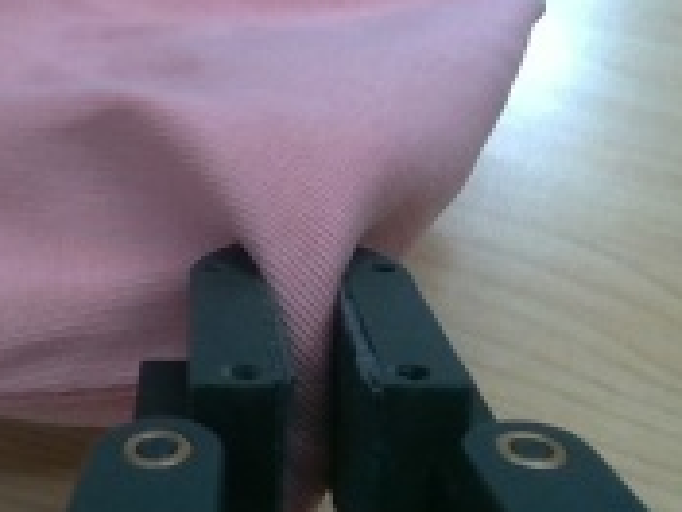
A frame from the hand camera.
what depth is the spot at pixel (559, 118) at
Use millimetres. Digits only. 254
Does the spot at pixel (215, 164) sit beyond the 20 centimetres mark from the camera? no
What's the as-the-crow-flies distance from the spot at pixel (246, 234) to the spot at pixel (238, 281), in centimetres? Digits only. 0.7
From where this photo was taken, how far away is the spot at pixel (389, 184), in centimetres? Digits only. 11.3
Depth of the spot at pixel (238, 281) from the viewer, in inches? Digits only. 3.7
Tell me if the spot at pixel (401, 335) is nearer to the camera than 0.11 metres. yes
